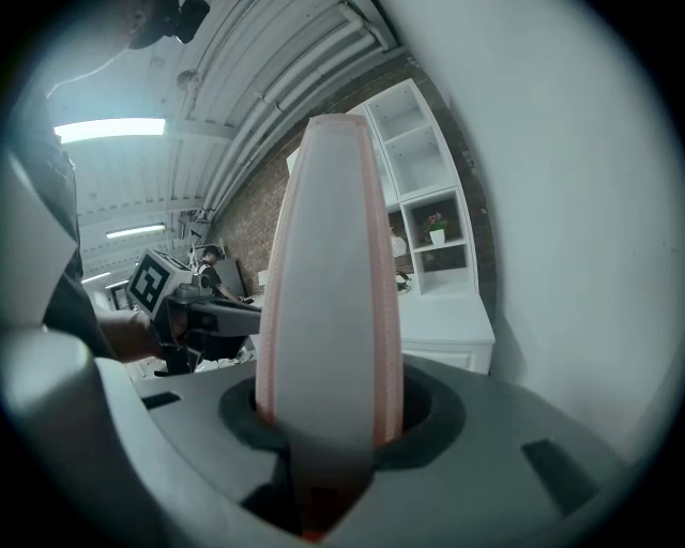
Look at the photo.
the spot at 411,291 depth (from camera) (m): 0.9
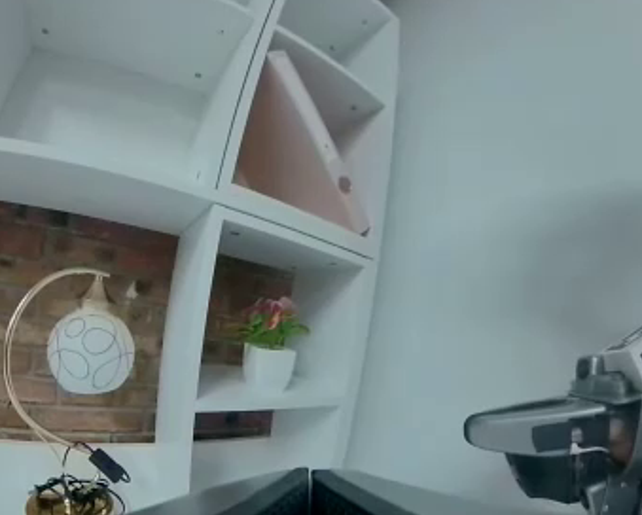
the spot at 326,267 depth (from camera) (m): 0.6
